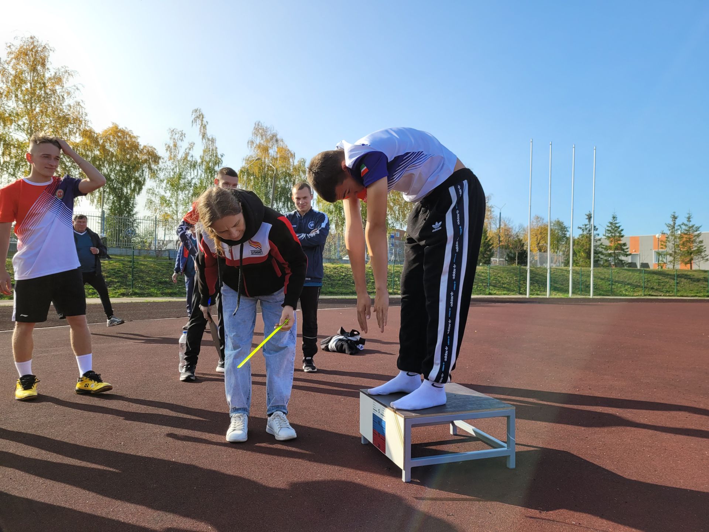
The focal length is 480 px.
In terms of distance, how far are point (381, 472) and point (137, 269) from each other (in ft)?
66.4

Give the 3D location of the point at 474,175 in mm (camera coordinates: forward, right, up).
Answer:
(2930, 725, 549)

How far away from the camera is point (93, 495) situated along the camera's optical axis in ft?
8.09

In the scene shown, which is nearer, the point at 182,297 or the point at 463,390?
the point at 463,390

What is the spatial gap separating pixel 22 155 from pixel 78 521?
23.3 metres

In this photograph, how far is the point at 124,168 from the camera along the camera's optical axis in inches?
1244

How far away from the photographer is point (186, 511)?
7.59ft

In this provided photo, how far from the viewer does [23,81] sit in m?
20.3

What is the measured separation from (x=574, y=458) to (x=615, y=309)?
55.1 ft

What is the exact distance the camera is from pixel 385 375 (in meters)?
5.43

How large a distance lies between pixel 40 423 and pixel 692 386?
6009 millimetres

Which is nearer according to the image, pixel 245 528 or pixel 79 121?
pixel 245 528

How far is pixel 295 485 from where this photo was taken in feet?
8.52

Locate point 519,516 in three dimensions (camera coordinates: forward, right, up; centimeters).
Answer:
(229, 78, -118)

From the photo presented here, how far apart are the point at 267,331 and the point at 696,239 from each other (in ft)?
188

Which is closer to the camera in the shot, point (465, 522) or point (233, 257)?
point (465, 522)

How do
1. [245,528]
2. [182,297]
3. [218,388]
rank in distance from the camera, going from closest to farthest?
[245,528]
[218,388]
[182,297]

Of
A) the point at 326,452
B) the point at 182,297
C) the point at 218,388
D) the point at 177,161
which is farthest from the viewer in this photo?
the point at 177,161

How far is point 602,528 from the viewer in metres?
2.18

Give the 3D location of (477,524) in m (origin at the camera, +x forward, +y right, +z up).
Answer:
(2.22, 0.56, -1.18)

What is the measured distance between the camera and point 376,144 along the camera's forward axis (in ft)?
8.67

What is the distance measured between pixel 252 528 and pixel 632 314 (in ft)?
52.2

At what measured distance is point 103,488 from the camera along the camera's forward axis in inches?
100
